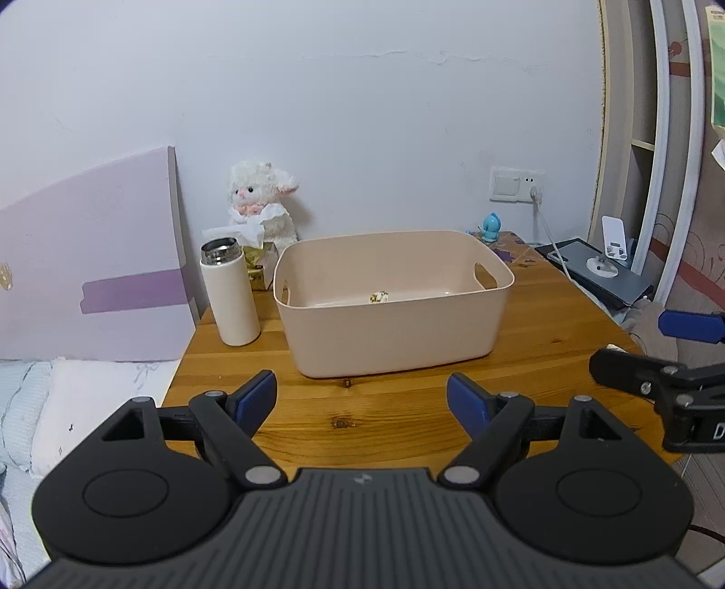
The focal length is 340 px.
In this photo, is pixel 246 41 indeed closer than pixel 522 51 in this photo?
Yes

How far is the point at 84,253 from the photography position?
2.187 ft

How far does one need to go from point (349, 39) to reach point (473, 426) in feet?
2.586

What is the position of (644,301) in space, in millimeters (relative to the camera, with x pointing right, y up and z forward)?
(702, -15, 629)

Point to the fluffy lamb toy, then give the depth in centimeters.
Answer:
[261, 200], 66.0 centimeters

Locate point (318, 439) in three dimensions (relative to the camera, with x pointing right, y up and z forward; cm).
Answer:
(-4.9, -15.5, 34.0)

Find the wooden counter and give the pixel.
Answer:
(408, 408)

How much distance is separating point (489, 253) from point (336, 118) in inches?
18.74

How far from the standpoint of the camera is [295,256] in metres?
0.507

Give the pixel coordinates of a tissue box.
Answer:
[254,254]

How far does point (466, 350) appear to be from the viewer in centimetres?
41.3

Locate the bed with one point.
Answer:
(68, 408)

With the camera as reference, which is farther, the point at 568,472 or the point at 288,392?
the point at 288,392

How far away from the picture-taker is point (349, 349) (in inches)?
15.06

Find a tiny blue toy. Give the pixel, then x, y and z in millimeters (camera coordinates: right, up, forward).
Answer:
(492,227), at (314, 168, 775)

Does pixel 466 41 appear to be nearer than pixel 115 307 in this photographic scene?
Yes

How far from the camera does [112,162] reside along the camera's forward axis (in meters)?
0.620

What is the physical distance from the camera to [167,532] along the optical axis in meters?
0.039

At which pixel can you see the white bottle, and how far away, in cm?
[231, 295], 43.8 cm

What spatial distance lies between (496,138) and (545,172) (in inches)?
7.35

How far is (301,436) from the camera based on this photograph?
0.343 metres

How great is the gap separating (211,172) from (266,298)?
0.370 meters

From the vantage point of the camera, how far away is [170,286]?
2.376ft
